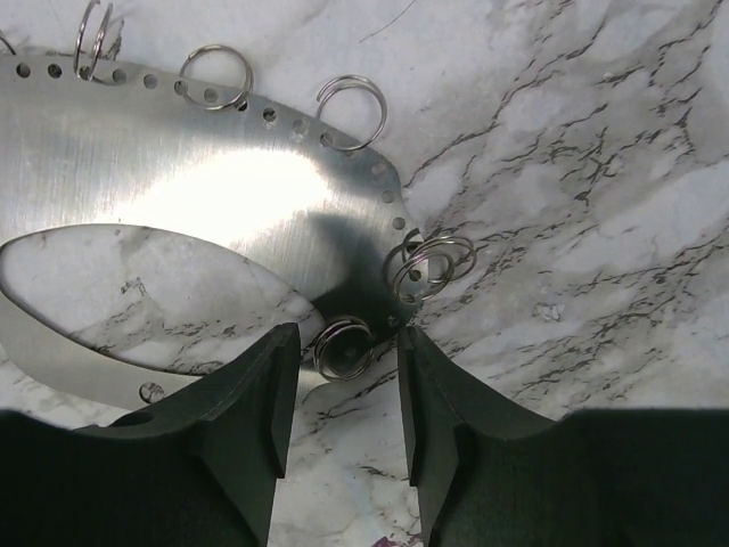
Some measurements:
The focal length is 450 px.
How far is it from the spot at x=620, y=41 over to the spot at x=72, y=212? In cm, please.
Looks like 19.3 cm.
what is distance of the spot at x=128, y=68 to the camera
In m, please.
Looks like 0.143 m.
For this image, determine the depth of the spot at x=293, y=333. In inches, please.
Close to 5.2 in.
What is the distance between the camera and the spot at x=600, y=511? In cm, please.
Approximately 2.9 cm.
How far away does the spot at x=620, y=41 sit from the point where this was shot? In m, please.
Around 0.147 m.
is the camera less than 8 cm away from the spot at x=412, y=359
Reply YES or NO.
NO
